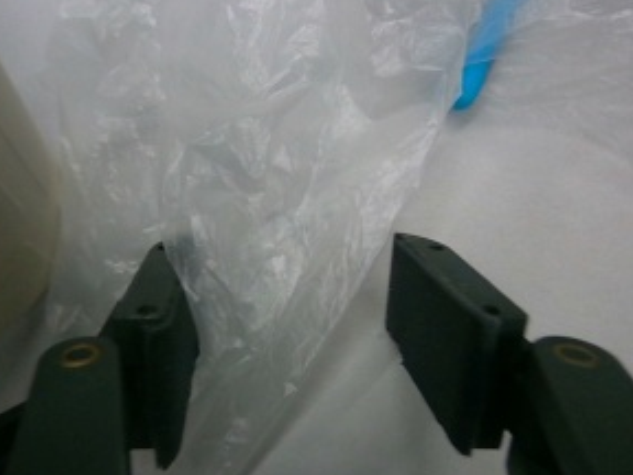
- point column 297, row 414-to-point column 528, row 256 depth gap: 2.3 cm
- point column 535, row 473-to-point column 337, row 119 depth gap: 5.0 cm
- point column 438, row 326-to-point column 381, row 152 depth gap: 3.4 cm
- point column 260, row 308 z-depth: 9.4 cm
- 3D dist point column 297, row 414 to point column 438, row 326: 4.0 cm
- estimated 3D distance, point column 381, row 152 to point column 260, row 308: 4.7 cm
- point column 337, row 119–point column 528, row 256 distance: 5.8 cm
